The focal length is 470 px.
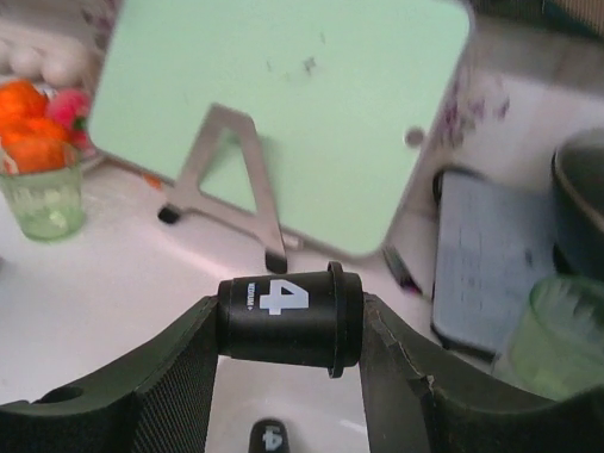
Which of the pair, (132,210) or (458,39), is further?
(132,210)

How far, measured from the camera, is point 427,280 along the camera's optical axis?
486mm

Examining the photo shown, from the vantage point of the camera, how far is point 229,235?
0.494 m

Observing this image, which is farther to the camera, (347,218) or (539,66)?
(539,66)

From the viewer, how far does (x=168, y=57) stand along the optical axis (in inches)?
18.56

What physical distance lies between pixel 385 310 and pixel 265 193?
0.308 meters

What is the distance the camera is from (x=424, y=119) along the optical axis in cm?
40.3

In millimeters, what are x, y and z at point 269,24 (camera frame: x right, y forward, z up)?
(-30, 439, 185)

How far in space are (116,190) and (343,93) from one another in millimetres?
279

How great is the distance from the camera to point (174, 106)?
0.471 metres

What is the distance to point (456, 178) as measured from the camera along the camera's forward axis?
56.9cm

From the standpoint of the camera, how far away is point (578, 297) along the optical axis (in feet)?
1.010

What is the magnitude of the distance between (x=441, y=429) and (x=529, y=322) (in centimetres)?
24.8

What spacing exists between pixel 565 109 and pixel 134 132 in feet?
1.534

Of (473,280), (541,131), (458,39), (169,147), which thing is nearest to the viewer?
(458,39)

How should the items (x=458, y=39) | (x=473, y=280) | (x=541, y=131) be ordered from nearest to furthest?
(x=458, y=39)
(x=473, y=280)
(x=541, y=131)

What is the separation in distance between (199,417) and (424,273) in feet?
1.351

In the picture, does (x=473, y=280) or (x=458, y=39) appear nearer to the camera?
(x=458, y=39)

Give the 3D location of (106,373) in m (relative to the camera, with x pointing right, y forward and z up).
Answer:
(-0.036, 0.085, -0.027)

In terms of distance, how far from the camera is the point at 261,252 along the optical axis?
0.481 metres

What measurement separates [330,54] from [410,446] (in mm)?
394

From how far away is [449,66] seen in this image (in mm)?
397

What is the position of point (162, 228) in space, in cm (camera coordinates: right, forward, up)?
(-14.6, 48.7, -0.2)
